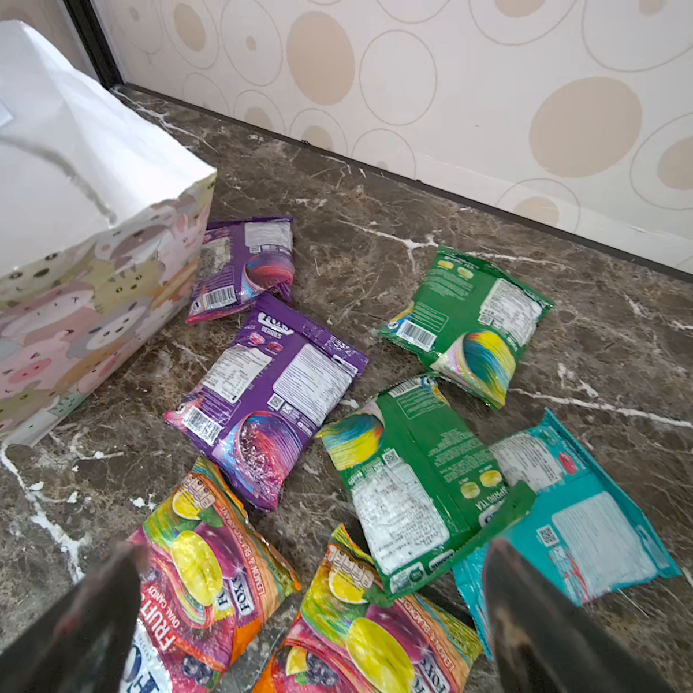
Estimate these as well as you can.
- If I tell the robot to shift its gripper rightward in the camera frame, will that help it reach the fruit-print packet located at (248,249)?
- No
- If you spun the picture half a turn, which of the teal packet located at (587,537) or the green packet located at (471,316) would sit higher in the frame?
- The teal packet
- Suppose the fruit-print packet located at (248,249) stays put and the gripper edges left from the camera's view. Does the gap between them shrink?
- Yes
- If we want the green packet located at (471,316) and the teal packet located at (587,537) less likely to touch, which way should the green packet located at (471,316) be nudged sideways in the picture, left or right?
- Left
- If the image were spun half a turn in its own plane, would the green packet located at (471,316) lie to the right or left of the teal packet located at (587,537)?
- Right
